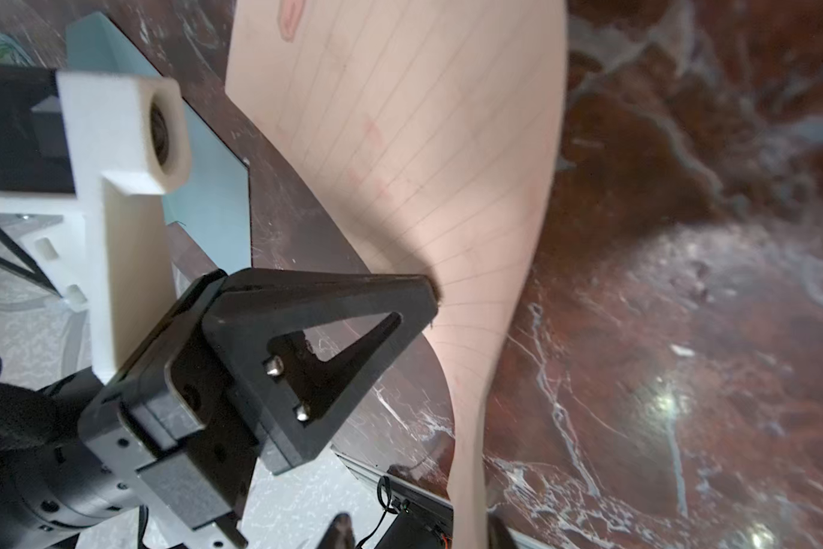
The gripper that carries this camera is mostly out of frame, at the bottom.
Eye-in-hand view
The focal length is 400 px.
<question>Check whether the paper at (x=396, y=68) sits less than 20 cm away from the jaw tips.</question>
<answer>Yes</answer>
